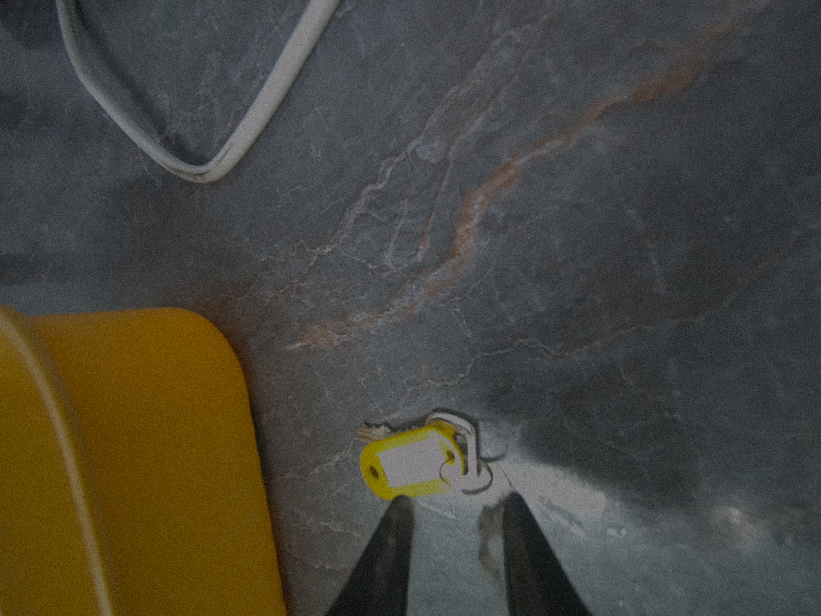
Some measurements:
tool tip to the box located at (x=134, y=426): 11.5 cm.
